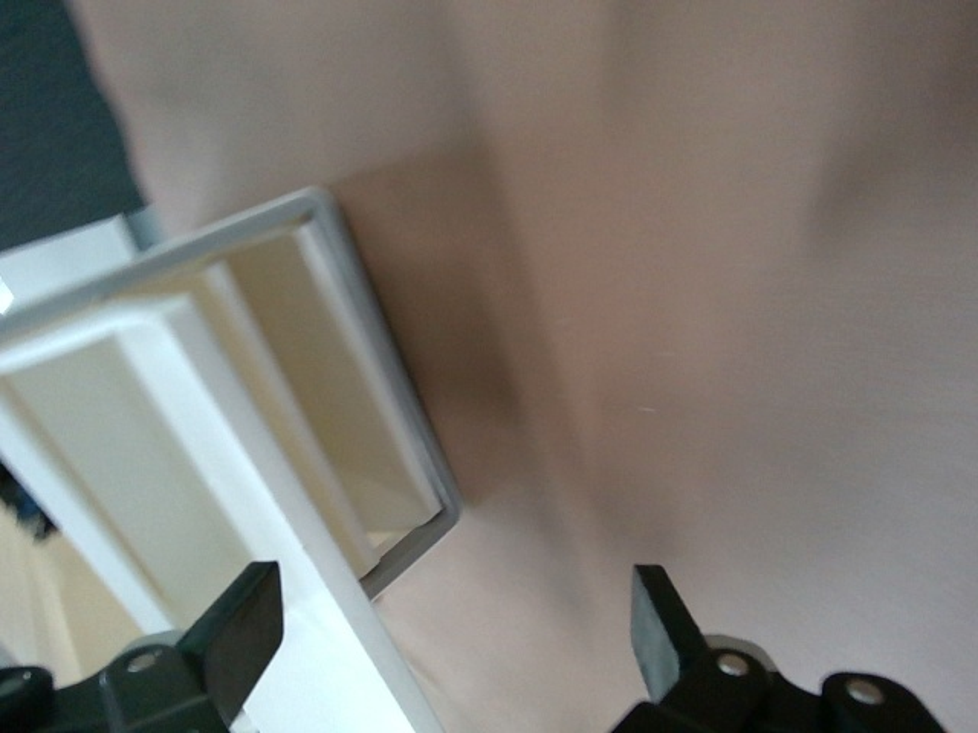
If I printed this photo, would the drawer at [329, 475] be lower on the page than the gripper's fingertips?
No.
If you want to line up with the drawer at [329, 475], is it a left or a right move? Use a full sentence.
Relative to the gripper, the drawer at [329, 475] is on the left.
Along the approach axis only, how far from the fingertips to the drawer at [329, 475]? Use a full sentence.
The approach depth from the fingertips to the drawer at [329, 475] is about 9.9 inches.
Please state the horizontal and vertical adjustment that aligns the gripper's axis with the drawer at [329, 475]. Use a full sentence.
The in-plane displacement from the gripper axis to the drawer at [329, 475] amounts to 4.2 inches left and 1.3 inches down.
